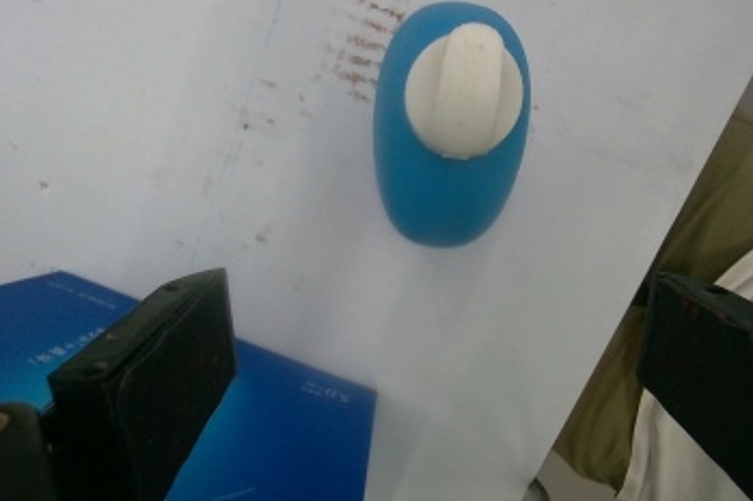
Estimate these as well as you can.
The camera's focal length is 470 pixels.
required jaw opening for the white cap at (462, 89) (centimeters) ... 3.1
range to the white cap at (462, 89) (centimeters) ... 12.1
